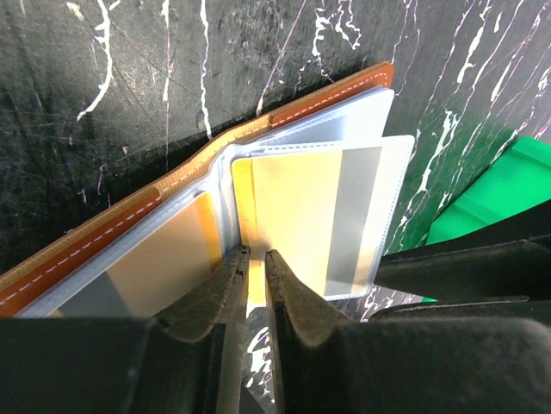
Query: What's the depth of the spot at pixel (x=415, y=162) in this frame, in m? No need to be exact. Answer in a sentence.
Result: The camera sees the spot at pixel (x=415, y=162) at a depth of 0.23 metres.
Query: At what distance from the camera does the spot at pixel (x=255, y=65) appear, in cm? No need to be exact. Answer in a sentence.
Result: The spot at pixel (x=255, y=65) has a depth from the camera of 11 centimetres.
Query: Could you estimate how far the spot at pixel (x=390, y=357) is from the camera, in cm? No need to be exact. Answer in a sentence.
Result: In this image, the depth of the spot at pixel (x=390, y=357) is roughly 3 centimetres.
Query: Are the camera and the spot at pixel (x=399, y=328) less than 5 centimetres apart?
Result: Yes.
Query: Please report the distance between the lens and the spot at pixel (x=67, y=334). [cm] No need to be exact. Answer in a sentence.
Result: The camera sees the spot at pixel (x=67, y=334) at a depth of 3 centimetres.
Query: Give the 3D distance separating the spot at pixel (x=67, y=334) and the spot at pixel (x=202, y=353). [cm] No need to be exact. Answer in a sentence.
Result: Measured point to point, the spot at pixel (x=67, y=334) and the spot at pixel (x=202, y=353) are 2 centimetres apart.
